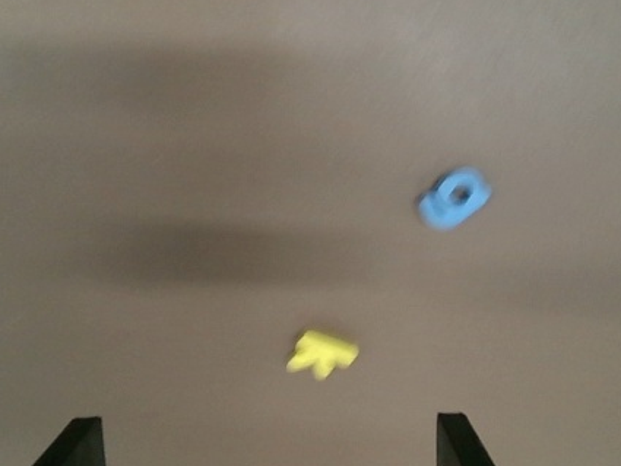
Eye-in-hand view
- the yellow letter seen at 323,354 z distance from camera: 322mm
- Euclidean the surface at 10,449–the yellow letter seen at 323,354: 209mm
- sensor-to-surface at 431,270 distance: 314mm
